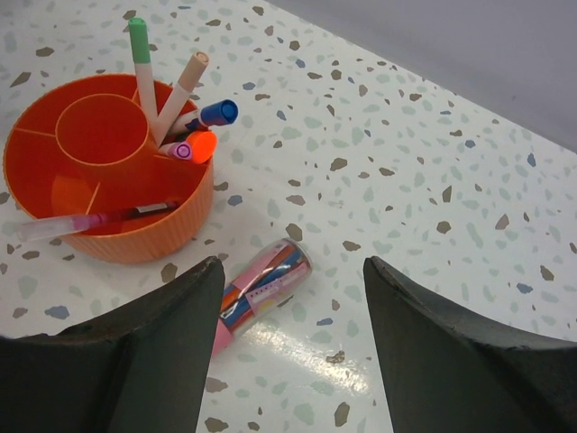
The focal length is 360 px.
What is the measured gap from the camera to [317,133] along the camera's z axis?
1.402ft

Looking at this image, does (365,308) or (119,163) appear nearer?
(119,163)

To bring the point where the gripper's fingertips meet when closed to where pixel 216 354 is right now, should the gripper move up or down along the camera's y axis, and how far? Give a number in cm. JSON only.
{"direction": "down", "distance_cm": 9.1}

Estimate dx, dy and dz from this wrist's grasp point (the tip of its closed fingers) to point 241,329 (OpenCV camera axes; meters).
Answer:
(-0.045, 0.073, 0.150)

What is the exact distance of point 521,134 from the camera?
48.4 centimetres

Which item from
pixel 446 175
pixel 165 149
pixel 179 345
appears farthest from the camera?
pixel 446 175

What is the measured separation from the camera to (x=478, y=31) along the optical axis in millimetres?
449

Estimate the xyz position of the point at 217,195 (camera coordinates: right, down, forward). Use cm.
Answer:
(-8.2, -2.8, 37.4)

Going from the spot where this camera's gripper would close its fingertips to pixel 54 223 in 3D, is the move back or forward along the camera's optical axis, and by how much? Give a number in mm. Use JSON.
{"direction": "forward", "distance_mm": 72}

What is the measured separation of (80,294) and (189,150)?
18.0 centimetres

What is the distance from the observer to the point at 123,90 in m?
0.31

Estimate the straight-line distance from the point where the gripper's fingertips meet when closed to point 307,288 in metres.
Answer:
0.21

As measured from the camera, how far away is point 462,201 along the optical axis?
0.42m

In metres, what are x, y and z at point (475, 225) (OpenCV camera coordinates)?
(0.211, 0.005, 0.414)

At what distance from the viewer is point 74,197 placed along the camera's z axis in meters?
0.32

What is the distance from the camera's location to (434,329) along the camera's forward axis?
0.251 feet

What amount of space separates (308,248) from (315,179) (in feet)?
0.27

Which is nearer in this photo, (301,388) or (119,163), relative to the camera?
(119,163)

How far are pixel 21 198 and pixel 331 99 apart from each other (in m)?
0.34

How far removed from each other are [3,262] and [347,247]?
0.32 meters

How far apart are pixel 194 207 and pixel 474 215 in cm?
32.4

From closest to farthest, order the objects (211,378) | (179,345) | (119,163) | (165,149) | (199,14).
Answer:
1. (179,345)
2. (119,163)
3. (165,149)
4. (211,378)
5. (199,14)

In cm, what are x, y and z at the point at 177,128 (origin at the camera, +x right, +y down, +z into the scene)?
(-10.1, -8.0, 30.2)

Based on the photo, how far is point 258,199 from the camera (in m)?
0.38

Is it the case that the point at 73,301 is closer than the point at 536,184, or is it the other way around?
the point at 73,301

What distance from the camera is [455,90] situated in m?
0.50

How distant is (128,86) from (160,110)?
32 mm
